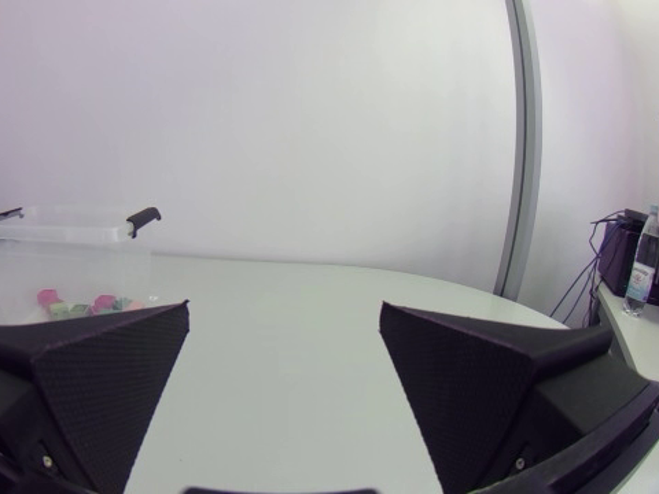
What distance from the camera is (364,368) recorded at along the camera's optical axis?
15.55 inches

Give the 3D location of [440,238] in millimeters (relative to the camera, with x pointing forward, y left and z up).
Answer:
(870, -322, 23)

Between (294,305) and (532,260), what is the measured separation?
2.887ft

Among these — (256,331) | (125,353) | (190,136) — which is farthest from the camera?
(190,136)

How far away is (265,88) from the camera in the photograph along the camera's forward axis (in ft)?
2.264

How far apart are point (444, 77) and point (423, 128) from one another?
17.2 cm

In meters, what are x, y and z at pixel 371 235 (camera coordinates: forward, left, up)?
(0.836, -0.113, 0.031)

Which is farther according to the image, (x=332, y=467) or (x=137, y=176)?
(x=137, y=176)

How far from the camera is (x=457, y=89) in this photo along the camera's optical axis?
760 mm

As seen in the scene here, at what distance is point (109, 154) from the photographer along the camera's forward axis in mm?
663

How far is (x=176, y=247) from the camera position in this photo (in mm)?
765

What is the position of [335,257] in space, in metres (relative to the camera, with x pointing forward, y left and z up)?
(0.837, -0.017, -0.028)

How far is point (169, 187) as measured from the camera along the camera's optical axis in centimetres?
71.9

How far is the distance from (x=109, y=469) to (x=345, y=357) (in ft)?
1.296

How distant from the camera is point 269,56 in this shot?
0.668 m

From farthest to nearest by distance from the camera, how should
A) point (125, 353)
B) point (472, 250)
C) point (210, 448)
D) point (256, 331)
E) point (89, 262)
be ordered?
point (472, 250), point (256, 331), point (89, 262), point (210, 448), point (125, 353)

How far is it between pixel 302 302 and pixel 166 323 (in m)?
0.508

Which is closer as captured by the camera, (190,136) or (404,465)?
(404,465)

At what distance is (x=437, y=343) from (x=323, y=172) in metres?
0.730

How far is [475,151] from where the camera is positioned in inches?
32.16

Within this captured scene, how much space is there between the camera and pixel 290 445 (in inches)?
10.13

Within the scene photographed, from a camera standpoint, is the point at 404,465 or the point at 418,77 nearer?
the point at 404,465

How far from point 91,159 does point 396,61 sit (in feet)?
2.903
